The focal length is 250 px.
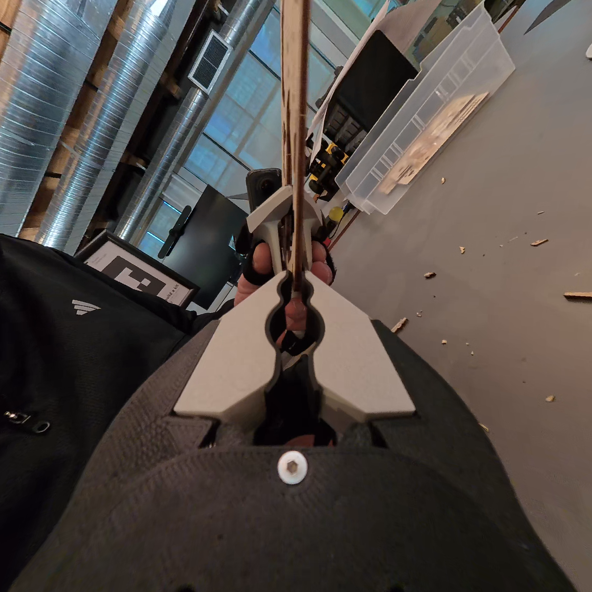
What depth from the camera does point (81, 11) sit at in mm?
1851

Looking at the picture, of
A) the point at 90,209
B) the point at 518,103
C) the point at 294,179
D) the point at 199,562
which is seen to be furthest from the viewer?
the point at 90,209

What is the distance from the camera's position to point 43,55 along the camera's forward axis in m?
1.841

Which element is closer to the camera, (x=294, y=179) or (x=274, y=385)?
(x=274, y=385)

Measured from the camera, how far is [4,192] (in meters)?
2.175

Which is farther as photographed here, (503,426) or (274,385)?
(503,426)

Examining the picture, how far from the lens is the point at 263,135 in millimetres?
4582

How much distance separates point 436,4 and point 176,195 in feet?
16.160

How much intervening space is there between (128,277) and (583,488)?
884 mm

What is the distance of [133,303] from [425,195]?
1.440ft

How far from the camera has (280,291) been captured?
111 millimetres

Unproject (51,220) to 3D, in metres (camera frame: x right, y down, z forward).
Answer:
(-2.815, -0.871, 2.857)

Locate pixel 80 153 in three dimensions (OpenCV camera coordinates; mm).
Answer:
(-2305, -1526, 2658)

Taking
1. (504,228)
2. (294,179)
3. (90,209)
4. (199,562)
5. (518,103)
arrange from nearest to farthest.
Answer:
(199,562) → (294,179) → (504,228) → (518,103) → (90,209)

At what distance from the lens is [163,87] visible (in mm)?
3416

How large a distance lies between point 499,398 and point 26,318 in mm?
358

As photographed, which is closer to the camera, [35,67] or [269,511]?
[269,511]

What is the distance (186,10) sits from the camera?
254.3cm

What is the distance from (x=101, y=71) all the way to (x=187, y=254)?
2092 millimetres

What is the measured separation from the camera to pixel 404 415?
63mm

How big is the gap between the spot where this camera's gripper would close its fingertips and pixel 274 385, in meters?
0.092

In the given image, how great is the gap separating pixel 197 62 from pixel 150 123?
3.586 feet

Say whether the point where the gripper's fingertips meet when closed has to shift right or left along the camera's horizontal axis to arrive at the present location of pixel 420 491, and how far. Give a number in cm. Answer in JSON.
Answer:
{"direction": "right", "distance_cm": 2.3}

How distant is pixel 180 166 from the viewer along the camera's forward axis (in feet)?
14.941

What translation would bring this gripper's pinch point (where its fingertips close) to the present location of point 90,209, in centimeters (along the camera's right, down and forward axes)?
(-259.8, -107.7, 298.3)

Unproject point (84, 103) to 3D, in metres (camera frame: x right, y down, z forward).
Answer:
(-2.300, -2.102, 2.707)

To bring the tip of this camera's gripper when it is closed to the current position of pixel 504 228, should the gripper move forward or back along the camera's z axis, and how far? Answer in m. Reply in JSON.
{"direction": "forward", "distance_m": 0.061}
